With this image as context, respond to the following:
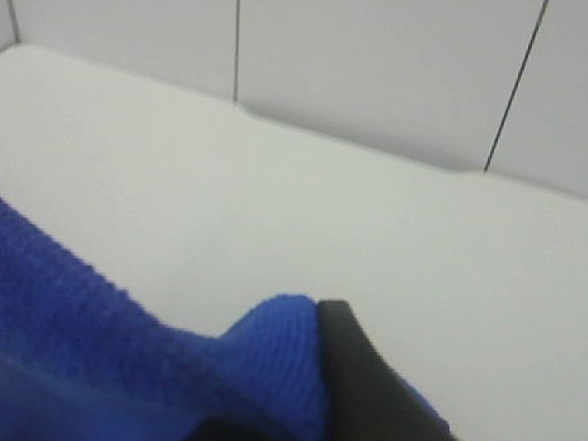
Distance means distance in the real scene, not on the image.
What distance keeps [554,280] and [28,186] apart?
590 millimetres

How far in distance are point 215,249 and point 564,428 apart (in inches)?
14.54

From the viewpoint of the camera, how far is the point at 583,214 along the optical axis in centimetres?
77.4

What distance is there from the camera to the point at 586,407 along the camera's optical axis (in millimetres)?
574

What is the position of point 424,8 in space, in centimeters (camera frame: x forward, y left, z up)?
(69.0, -14.5, 23.5)

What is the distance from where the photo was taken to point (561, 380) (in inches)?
23.37

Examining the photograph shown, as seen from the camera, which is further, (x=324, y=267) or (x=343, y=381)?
(x=324, y=267)

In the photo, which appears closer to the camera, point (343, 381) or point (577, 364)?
point (343, 381)

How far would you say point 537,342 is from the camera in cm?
62.3

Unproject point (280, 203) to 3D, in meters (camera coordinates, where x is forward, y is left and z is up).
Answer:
(0.738, 0.016, 0.019)

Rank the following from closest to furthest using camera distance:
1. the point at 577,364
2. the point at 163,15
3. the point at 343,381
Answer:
the point at 343,381, the point at 577,364, the point at 163,15

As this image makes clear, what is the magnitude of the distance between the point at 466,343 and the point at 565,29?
1.119 ft

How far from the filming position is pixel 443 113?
771 mm

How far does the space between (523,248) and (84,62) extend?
65.9 cm

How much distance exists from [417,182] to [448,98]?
111 millimetres

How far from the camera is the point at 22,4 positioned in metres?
0.906

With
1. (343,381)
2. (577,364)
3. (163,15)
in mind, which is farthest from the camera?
(163,15)

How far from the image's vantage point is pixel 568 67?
0.679m

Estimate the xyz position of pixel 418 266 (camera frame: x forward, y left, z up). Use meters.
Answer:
(0.685, -0.134, -0.049)

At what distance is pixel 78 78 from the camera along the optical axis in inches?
35.57

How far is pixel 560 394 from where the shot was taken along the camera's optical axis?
58.3cm

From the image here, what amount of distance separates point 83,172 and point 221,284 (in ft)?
0.783
